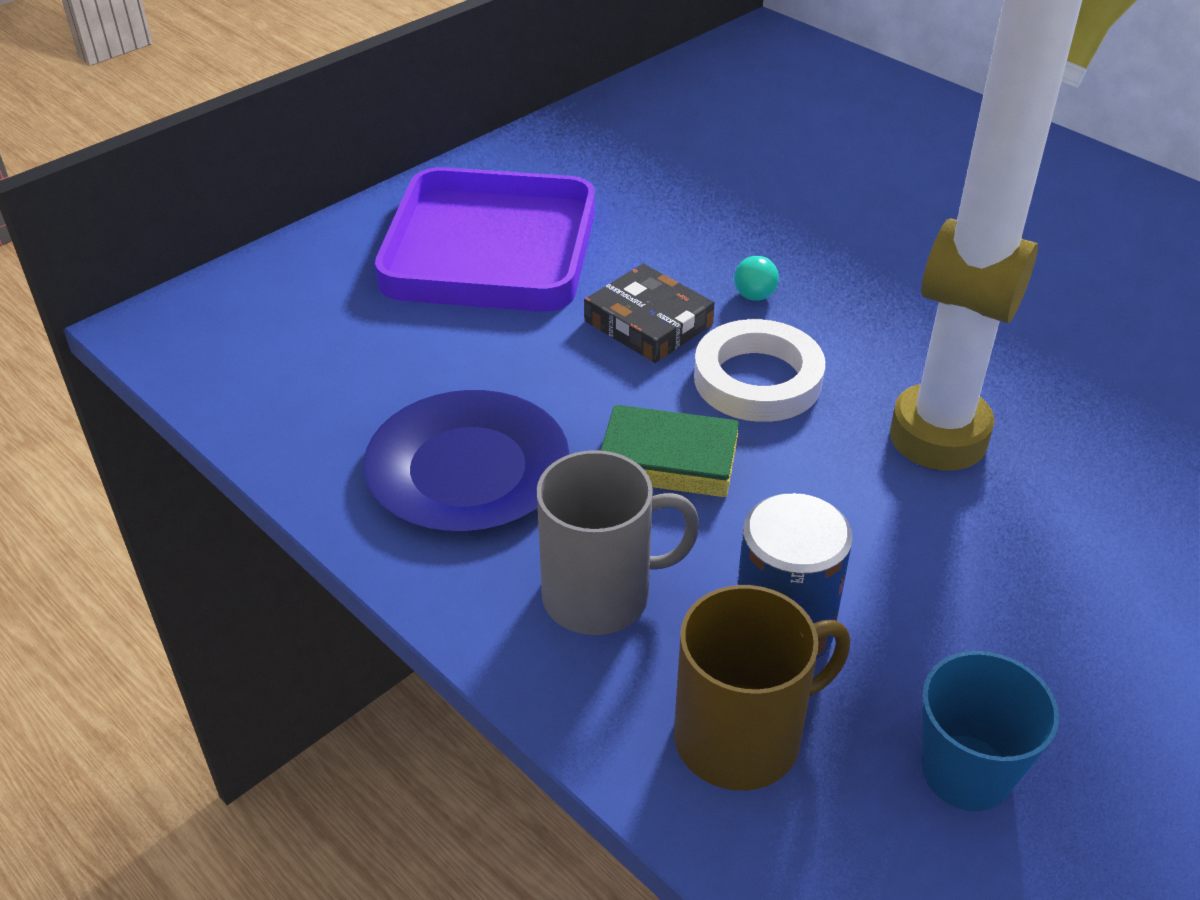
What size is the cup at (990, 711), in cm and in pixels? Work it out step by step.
True span ≈ 9.9 cm
Opposite edges: (990, 652), (990, 808)
Span in pixels = 808 - 652 = 156 px
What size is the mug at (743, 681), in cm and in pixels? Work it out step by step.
True span ≈ 13.4 cm
Opposite edges: (697, 775), (786, 596)
Span in pixels = sqrt((786 - 697)^2 + (775 - 596)^2) = 200 px
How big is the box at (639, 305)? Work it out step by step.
True span ≈ 9.8 cm
Opposite edges: (606, 286), (693, 337)
Span in pixels = sqrt((693 - 606)^2 + (337 - 286)^2) = 101 px
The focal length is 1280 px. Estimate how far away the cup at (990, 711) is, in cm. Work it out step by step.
Distance = focal length * true span / span in pixels = 1280 * 9.9 / 156 = 81.2 cm
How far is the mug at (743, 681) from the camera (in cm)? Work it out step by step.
Distance = focal length * true span / span in pixels = 1280 * 13.4 / 200 = 85.8 cm
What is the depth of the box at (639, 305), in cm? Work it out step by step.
Distance = focal length * true span / span in pixels = 1280 * 9.8 / 101 = 124.2 cm
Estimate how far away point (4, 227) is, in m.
2.75
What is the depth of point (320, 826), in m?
1.74
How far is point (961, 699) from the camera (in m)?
0.85
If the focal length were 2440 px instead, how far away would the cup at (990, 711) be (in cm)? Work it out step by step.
Distance = focal length * true span / span in pixels = 2440 * 9.9 / 156 = 154.8 cm
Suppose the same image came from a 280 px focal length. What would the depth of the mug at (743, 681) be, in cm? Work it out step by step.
Distance = focal length * true span / span in pixels = 280 * 13.4 / 200 = 18.8 cm
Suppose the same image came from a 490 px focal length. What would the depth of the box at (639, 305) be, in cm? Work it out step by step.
Distance = focal length * true span / span in pixels = 490 * 9.8 / 101 = 47.5 cm
